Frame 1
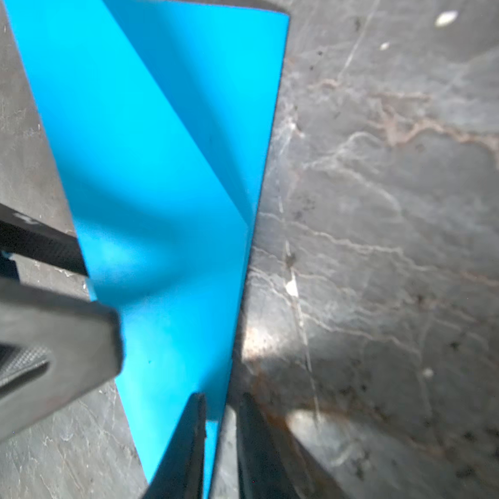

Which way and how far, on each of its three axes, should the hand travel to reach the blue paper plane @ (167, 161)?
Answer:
I'd say 1.6 centimetres to the left, 6.8 centimetres up and 2.9 centimetres forward.
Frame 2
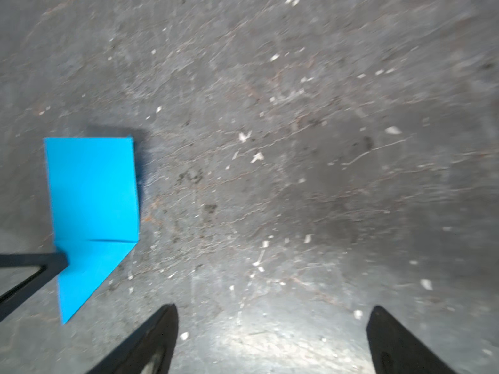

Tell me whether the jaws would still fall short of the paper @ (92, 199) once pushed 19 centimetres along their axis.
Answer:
No.
